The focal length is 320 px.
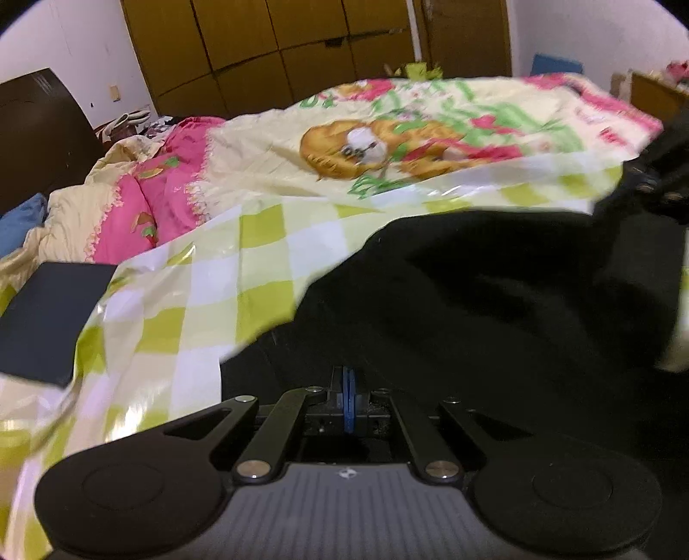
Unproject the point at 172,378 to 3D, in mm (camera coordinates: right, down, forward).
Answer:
(-139, 64, 223)

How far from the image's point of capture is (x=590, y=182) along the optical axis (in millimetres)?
350

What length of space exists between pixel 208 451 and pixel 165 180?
546 millimetres

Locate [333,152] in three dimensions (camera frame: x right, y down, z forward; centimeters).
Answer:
(-2.3, -23.3, 48.2)

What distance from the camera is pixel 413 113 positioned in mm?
610

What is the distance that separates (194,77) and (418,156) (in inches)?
69.74

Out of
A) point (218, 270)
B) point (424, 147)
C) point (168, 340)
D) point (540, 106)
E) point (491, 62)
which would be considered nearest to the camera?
point (168, 340)

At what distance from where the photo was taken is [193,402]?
0.207 m

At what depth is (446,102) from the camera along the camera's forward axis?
64.8 centimetres

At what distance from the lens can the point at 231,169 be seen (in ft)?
1.771

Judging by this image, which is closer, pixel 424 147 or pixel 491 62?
pixel 424 147

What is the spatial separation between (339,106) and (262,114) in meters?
0.207

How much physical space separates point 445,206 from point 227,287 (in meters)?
0.256

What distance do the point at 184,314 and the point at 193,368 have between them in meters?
0.066

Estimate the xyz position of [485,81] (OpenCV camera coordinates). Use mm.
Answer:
(395, -617, 705)

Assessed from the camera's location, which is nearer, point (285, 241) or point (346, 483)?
point (346, 483)

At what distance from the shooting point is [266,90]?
158.3 centimetres

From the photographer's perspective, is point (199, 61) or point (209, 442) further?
point (199, 61)

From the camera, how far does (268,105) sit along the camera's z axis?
5.429 ft

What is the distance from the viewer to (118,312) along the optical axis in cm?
27.3

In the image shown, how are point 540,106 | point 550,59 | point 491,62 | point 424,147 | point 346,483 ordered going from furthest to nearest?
point 491,62
point 550,59
point 540,106
point 424,147
point 346,483

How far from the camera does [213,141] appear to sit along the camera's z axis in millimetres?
611

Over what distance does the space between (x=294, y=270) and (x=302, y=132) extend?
14.40 inches
